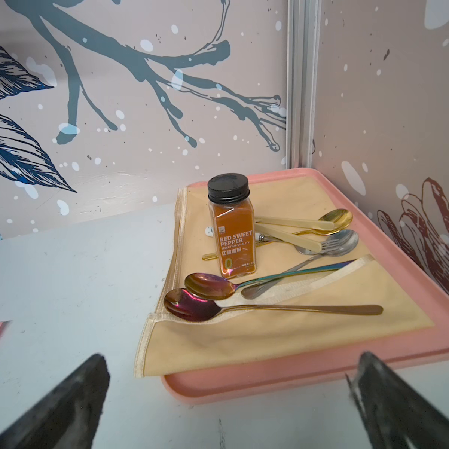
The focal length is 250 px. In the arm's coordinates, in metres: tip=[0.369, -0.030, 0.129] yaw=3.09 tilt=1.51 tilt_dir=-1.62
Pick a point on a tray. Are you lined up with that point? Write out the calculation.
Tray: at (443, 342)
Spot straight below the gripper: below the image
Error right in the image ≈ 0.166 m
Error up in the image ≈ 0.080 m
Image right, in the arm's axes = (cos(yaw), sin(yaw)) = (cos(3.09), sin(3.09)) = (-0.999, 0.052)
Image up, in the arm's axes = (-sin(yaw), cos(yaw)) = (-0.052, -0.999)
Move = error right · image right + error up · image up = 0.166 · (-0.999, 0.052) + 0.080 · (-0.052, -0.999) = (-0.170, -0.071) m
New position = tip + move = (0.369, -0.030) + (-0.170, -0.071) = (0.199, -0.101) m
Length of the move = √((-0.170)² + (-0.071)²) = 0.184 m
Lined up (within 0.02 m)? 0.184 ≥ 0.02, so no
